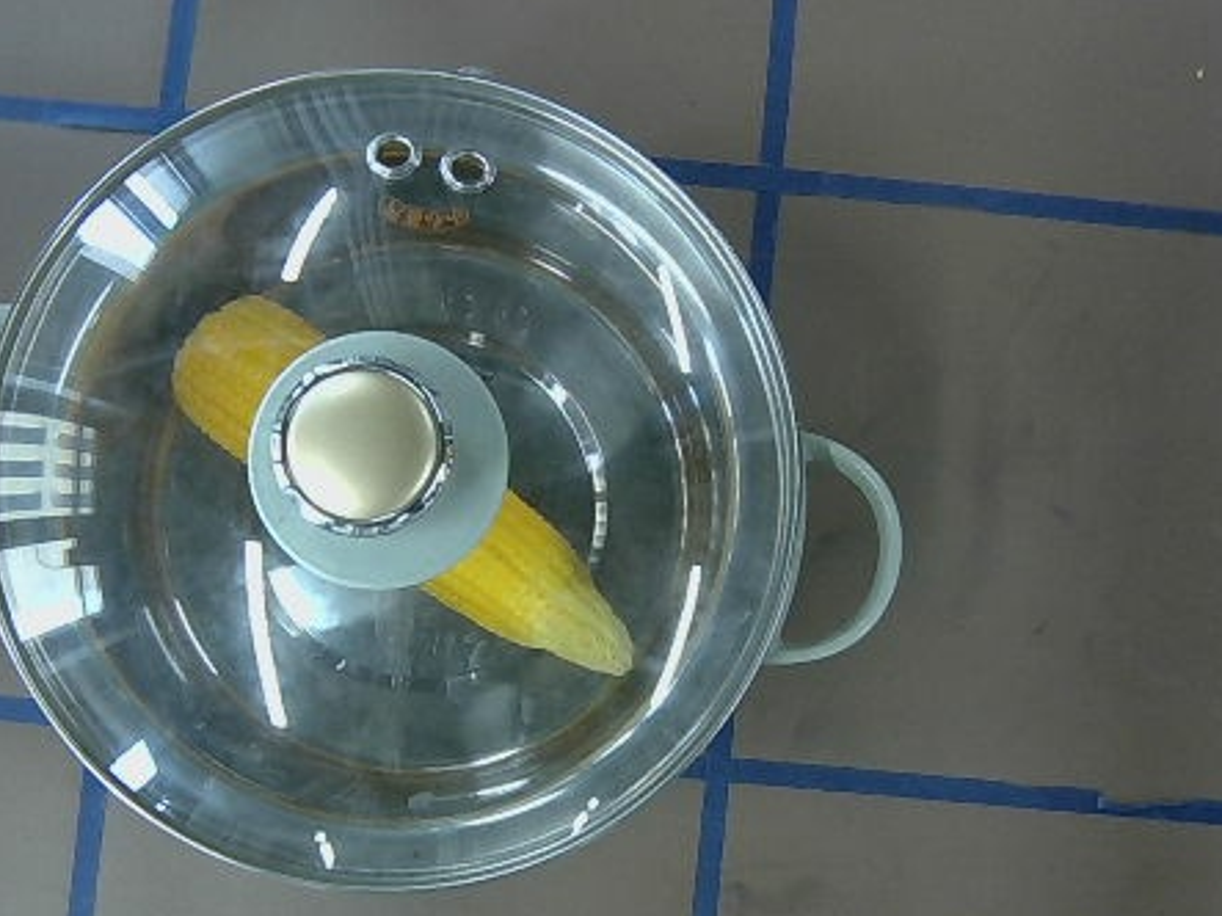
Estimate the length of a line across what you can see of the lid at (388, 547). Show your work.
Actual size ~ 24.0 cm
Endpoints: (388, 73), (388, 884)
Size in pixels = 884 - 73 = 811 px
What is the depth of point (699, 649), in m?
0.393
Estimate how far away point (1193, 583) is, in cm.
51.7
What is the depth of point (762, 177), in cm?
51.8
